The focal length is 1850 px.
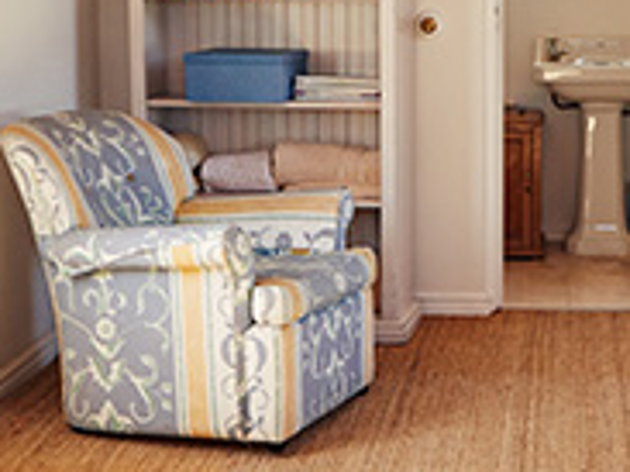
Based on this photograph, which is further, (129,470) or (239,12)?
(239,12)

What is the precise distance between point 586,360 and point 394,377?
0.65m

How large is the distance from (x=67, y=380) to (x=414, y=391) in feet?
3.49

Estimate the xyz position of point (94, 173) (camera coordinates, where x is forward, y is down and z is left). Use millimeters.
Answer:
(5166, -166, 592)

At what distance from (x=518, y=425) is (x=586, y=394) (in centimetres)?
40

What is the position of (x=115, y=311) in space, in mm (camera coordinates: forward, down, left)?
(4845, 196, 507)

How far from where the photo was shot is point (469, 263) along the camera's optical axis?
658 centimetres

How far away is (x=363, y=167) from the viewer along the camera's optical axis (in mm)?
6364

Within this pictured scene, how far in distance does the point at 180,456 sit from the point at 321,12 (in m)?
2.23

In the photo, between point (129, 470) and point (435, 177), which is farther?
point (435, 177)

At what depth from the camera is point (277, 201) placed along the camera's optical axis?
5.64 metres

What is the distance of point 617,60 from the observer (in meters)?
7.89

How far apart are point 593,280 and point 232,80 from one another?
1806 millimetres

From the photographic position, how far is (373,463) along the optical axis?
4725mm

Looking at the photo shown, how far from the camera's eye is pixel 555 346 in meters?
6.05

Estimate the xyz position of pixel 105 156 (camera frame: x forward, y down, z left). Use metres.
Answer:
(5.28, -0.22, 0.58)

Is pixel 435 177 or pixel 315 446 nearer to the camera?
pixel 315 446

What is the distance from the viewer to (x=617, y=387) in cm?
546

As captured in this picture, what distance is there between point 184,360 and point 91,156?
0.71m

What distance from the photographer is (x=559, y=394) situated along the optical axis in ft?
17.7

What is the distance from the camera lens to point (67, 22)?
20.3 ft
